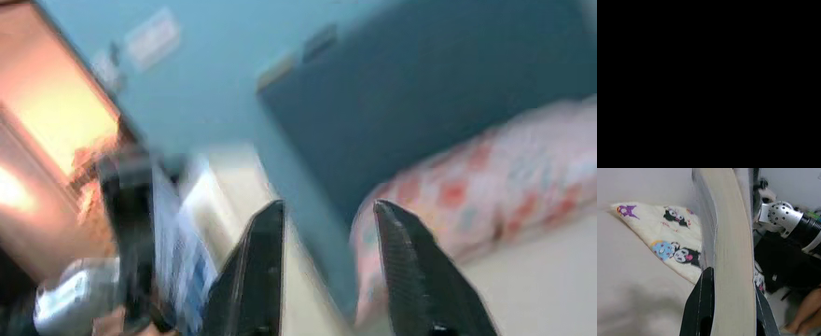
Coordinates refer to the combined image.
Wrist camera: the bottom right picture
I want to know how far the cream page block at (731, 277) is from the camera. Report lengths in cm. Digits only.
6.8
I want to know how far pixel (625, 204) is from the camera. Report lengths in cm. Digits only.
90.2
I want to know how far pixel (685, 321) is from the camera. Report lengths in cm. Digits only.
6.4
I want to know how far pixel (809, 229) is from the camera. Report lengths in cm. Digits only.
27.6
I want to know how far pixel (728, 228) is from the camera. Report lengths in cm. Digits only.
7.7
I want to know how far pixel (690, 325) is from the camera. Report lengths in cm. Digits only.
6.2
